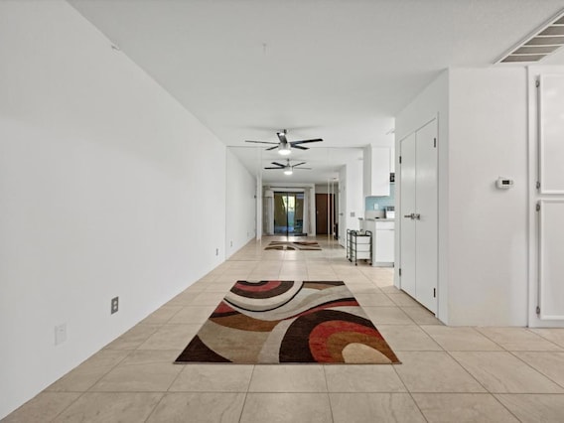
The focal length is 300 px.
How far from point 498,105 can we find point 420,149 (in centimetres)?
84

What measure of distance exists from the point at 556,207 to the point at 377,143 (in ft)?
11.6

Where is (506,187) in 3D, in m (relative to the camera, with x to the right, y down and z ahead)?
(2.11, -0.23, 2.74)

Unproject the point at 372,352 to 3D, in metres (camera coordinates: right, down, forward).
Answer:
(0.69, 1.07, 2.26)

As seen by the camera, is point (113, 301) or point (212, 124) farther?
point (212, 124)

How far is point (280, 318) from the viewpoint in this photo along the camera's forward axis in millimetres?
3036

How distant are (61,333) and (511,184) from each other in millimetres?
3780

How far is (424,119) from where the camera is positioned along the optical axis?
3.33 metres

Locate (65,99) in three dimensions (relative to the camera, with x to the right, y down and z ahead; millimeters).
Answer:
(-1411, -728, 2028)

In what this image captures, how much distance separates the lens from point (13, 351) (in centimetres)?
166

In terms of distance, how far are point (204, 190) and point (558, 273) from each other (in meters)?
4.52

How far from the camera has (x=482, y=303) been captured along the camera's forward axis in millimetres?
2790

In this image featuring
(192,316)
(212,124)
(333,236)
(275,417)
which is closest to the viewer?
(275,417)

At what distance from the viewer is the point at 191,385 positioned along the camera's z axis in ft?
6.23

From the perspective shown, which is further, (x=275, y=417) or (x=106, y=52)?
(x=106, y=52)

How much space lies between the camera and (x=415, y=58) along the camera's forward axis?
2.64 meters

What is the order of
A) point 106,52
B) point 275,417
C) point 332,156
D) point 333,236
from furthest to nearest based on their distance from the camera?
point 333,236, point 332,156, point 106,52, point 275,417

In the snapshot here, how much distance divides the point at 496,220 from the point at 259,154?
4.96 m

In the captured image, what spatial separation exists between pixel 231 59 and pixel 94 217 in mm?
1735

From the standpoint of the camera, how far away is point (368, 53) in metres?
2.55

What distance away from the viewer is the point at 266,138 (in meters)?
5.67

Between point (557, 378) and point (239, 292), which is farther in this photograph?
point (239, 292)

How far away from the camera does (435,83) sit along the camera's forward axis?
10.0ft
